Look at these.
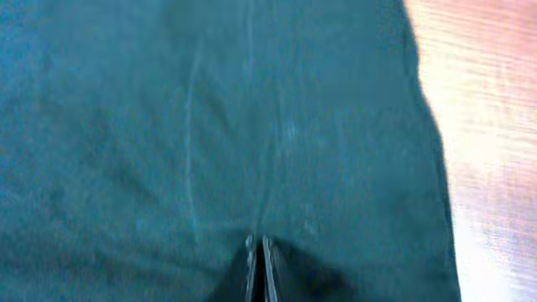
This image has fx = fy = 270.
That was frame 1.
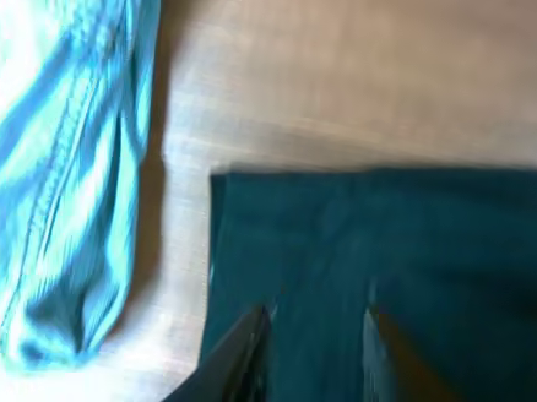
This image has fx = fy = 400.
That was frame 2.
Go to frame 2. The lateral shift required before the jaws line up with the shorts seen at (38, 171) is 13.3 cm left.
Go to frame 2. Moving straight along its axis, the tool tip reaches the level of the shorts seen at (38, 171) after 9.8 cm.
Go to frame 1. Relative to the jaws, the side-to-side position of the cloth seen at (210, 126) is 2.2 cm left.
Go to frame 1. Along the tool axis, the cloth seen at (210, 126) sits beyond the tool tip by 3.0 cm.
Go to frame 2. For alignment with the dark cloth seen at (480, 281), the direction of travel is right.
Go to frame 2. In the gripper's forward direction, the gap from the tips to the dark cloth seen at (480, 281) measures 12.1 cm.
